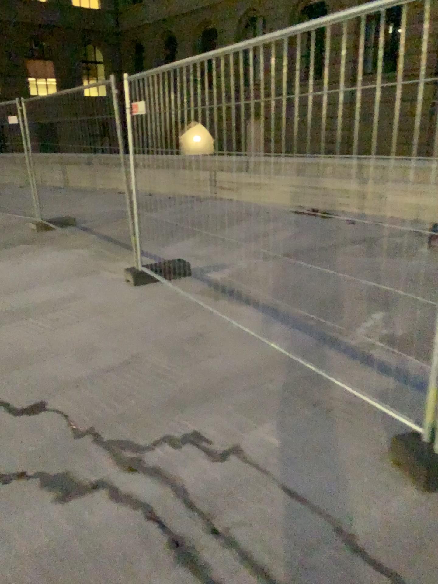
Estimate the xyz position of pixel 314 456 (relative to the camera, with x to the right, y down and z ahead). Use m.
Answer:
(0.46, 0.81, 2.27)

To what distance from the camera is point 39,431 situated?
2.55 metres

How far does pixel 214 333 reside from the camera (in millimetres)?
3668

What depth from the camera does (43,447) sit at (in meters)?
2.42

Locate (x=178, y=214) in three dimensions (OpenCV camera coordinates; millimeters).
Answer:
(-333, -591, 3990)

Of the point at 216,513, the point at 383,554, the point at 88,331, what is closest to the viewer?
the point at 383,554

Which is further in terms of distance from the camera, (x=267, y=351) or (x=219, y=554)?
(x=267, y=351)

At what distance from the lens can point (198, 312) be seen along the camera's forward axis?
407 cm

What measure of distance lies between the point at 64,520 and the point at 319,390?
1548 millimetres

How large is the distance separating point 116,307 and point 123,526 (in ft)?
8.25

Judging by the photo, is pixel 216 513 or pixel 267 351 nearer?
pixel 216 513

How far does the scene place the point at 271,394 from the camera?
2818 millimetres

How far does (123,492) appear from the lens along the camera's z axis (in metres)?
2.09

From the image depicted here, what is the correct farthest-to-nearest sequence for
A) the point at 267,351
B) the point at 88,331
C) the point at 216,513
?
the point at 88,331
the point at 267,351
the point at 216,513

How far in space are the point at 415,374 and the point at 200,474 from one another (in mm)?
1527

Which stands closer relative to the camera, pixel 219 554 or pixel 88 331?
pixel 219 554

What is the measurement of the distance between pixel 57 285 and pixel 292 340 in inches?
105

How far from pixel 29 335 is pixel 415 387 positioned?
9.19ft

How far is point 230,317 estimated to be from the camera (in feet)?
12.9

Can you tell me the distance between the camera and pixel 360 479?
2105 millimetres

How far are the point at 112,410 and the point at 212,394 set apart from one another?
1.92ft

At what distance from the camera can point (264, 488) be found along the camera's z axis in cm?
208

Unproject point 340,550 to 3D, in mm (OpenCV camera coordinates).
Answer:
(447, 968, 1759)
